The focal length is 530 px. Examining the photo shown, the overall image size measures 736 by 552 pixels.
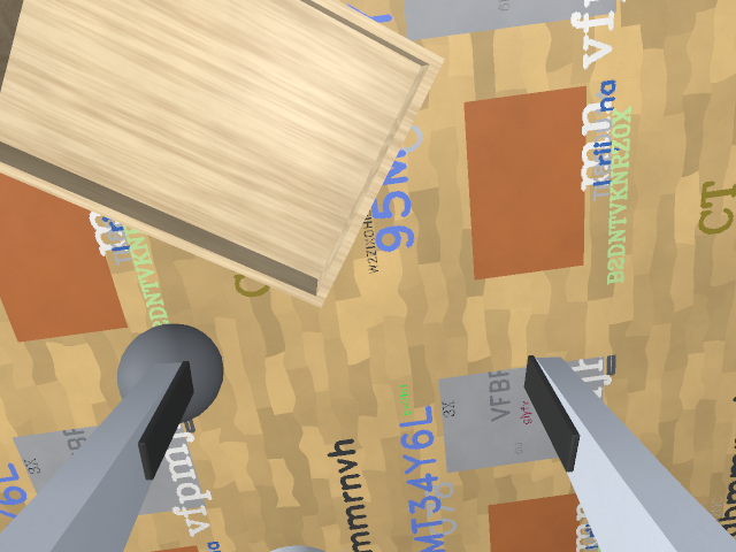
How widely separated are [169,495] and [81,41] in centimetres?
33.7

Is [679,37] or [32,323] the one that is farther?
[32,323]

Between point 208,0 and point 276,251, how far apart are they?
15.6 centimetres

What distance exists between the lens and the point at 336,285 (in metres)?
0.377

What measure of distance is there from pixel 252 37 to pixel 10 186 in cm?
18.3

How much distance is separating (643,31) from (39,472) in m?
0.533

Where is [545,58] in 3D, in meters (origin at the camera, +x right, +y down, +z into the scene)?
(0.111, -0.136, 0.331)

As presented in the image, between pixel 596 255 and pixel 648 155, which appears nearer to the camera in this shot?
pixel 648 155

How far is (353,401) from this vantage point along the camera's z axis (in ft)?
1.346

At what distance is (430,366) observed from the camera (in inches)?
15.86

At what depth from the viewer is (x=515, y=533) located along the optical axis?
0.465m

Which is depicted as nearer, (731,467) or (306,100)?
(306,100)

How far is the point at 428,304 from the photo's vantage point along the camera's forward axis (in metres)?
0.385

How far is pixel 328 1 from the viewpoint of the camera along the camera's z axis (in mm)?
283

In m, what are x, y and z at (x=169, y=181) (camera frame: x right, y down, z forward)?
(-0.128, -0.061, 0.343)

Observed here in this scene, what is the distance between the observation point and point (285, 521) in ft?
1.468

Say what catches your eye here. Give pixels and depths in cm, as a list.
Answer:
- tray (213, 122): 33.2 cm
- ball (175, 350): 33.2 cm

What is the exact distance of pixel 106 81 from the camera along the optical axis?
1.051 feet
